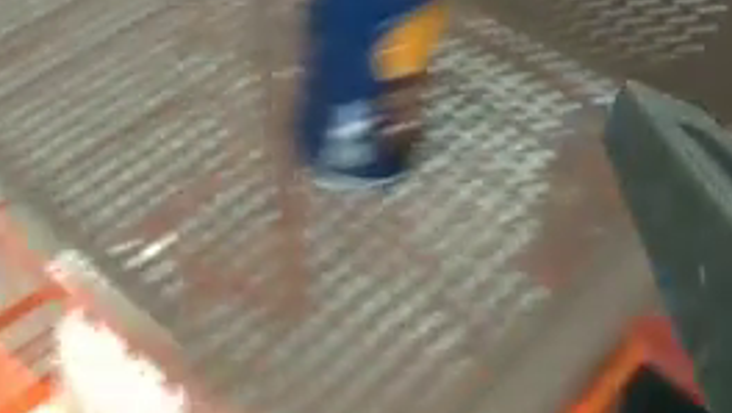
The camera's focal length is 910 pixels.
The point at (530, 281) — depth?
0.407 m
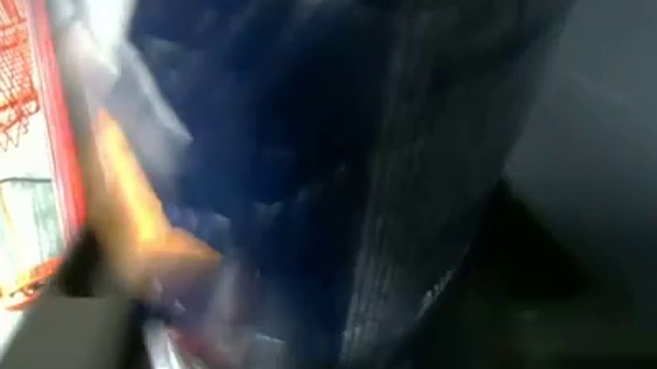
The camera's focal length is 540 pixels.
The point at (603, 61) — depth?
0.246 m
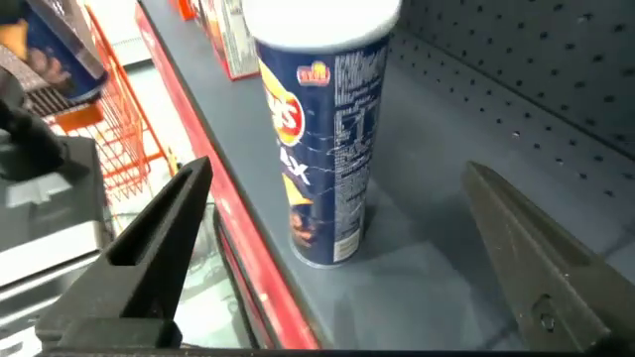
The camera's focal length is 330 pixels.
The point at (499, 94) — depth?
0.385 m
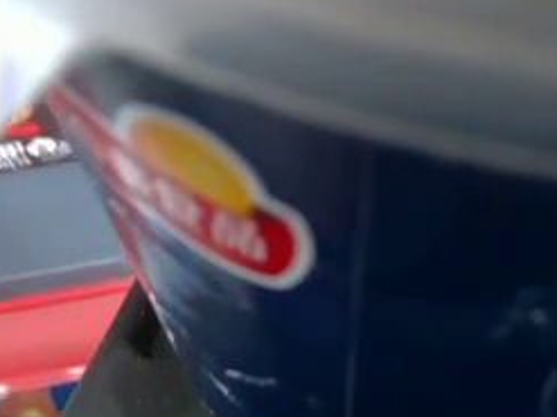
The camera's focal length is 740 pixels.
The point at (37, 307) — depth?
0.295 m
